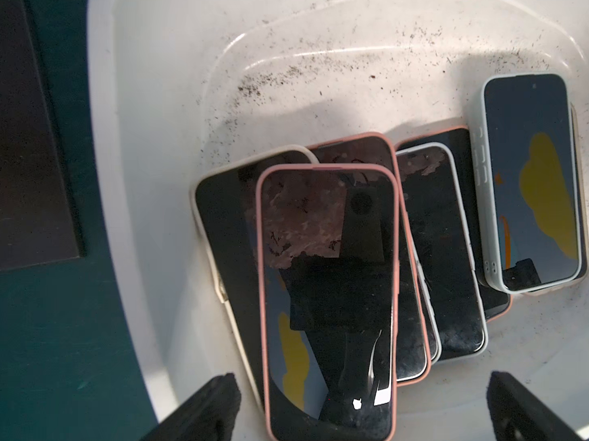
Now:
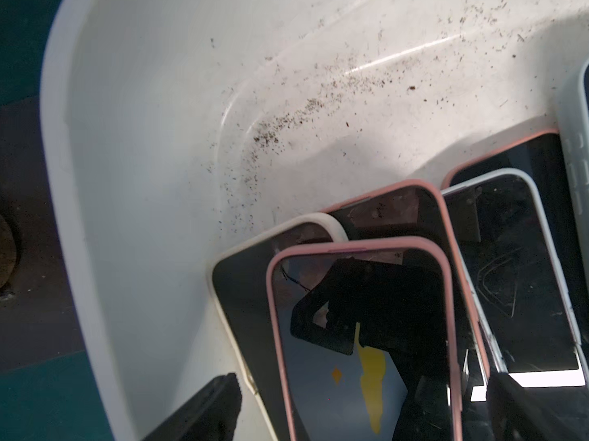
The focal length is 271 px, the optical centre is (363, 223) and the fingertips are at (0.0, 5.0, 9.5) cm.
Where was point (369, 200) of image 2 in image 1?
[340, 144]
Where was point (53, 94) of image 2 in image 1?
out of view
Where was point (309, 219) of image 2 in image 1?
[294, 148]
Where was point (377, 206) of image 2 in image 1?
[345, 150]
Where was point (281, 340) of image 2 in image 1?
[262, 234]
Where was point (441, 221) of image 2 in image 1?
[392, 163]
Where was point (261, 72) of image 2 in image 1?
[256, 31]
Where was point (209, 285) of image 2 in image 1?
[191, 200]
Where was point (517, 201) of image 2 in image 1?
[440, 166]
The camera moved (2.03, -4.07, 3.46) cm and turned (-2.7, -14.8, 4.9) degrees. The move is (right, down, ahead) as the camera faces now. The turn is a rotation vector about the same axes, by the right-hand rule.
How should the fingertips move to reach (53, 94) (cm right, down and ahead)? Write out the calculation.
Same point in image 1: out of view, so can't triangulate
Depth ≈ 8.0 cm
Right of the camera ≈ -9.1 cm
Down from the camera ≈ -3.6 cm
From the fingertips = (right, down, depth) − fingertips = (-9.1, -3.6, 8.0) − (0.0, 5.0, 9.5) = (-9.1, -8.6, -1.5) cm
Between the fingers? no
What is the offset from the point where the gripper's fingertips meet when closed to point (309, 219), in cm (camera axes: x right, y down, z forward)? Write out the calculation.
Same point in image 1: (294, 148)
Lens distortion: small, but non-square pixels can throw off triangulation
Depth ≈ 12.4 cm
Right of the camera = (x − centre x) × depth ÷ focal length = (309 − 363) × 12.4 ÷ 271 = -2.5 cm
Down from the camera = (y − centre y) × depth ÷ focal length = (219 − 223) × 12.4 ÷ 271 = -0.2 cm
From the fingertips = (right, down, depth) − fingertips = (-2.5, -0.2, 12.4) − (0.0, 5.0, 9.5) = (-2.5, -5.2, 2.9) cm
Between the fingers? no
